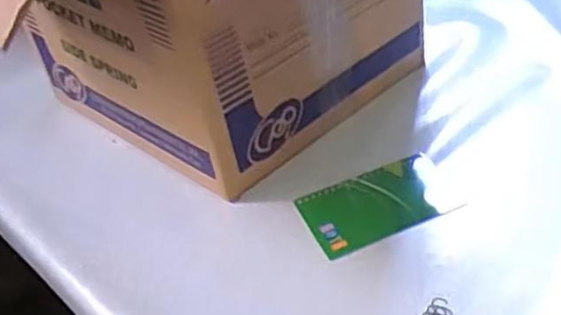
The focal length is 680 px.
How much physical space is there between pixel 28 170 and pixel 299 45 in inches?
11.52

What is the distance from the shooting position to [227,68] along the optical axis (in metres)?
0.543

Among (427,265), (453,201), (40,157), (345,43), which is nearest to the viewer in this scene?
(427,265)

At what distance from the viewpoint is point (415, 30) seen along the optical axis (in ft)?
2.259

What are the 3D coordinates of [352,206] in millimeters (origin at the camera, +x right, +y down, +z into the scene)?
(61, 42, 568)

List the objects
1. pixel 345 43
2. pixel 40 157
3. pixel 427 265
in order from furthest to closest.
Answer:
1. pixel 40 157
2. pixel 345 43
3. pixel 427 265

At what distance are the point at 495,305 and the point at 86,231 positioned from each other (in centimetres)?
34.0

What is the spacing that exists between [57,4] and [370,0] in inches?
10.69

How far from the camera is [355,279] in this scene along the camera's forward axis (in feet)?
1.691

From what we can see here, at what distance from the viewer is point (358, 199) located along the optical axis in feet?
1.883

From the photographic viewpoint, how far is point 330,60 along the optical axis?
61.4 centimetres

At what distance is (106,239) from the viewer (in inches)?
22.86

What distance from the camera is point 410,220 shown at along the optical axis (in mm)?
549

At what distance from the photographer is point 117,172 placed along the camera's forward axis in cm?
66.8

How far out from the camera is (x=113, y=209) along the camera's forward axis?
24.18 inches

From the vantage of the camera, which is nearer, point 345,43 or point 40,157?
point 345,43

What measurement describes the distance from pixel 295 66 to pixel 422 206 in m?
0.161

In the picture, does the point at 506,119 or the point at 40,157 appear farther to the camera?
the point at 40,157

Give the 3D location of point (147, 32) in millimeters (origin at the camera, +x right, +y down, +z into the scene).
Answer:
(-99, -94, 548)

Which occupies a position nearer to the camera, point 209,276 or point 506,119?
point 209,276

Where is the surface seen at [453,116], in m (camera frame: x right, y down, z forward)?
(0.169, -0.040, 0.653)

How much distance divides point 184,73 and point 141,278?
162 millimetres

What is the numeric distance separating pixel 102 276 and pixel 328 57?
0.264 meters
